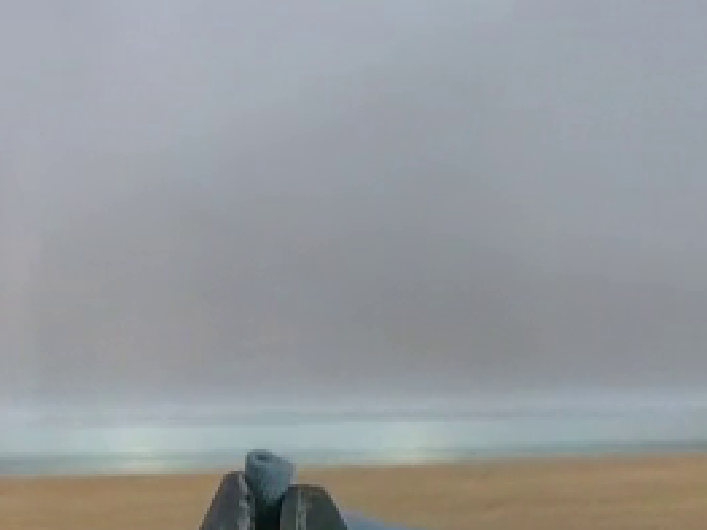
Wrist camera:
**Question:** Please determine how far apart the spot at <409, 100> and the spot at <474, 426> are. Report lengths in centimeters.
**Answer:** approx. 28.7 centimeters

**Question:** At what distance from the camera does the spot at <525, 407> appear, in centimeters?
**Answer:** approx. 67.2 centimeters

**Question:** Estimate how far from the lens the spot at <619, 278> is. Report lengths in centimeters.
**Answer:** approx. 56.8 centimeters

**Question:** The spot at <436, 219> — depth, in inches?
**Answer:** approx. 19.9 inches

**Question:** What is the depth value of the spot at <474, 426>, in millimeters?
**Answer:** approx. 666 millimeters

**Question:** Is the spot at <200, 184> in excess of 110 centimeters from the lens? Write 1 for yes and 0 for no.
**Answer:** 0

